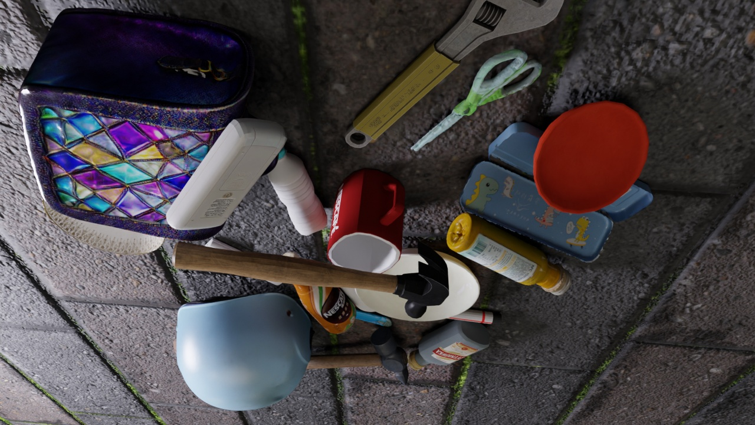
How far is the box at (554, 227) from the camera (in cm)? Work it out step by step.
Opposite edges: (490, 143), (632, 216)
Physical span across the view ≈ 18.6 cm
Span in pixels = √((632 - 490)² + (216 - 143)²) = 160 px
Focal length ≈ 540 px
Distance from the camera = focal length × physical span / span in pixels = 540 × 18.6 / 160 = 62.8 cm
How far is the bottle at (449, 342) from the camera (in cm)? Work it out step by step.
Opposite edges: (408, 363), (486, 328)
Physical span across the view ≈ 14.8 cm
Span in pixels = √((486 - 408)² + (363 - 328)²) = 85 px
Distance from the camera = focal length × physical span / span in pixels = 540 × 14.8 / 85 = 94.0 cm
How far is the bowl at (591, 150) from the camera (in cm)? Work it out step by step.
Opposite edges: (533, 156), (647, 156)
Physical span across the view ≈ 11.8 cm
Span in pixels = 647 - 533 = 114 px
Distance from the camera = focal length × physical span / span in pixels = 540 × 11.8 / 114 = 55.9 cm
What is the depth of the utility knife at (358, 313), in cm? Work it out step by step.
Opposite edges: (304, 306), (391, 320)
Physical span across the view ≈ 14.8 cm
Span in pixels = √((391 - 304)² + (320 - 306)²) = 88 px
Distance from the camera = focal length × physical span / span in pixels = 540 × 14.8 / 88 = 90.8 cm
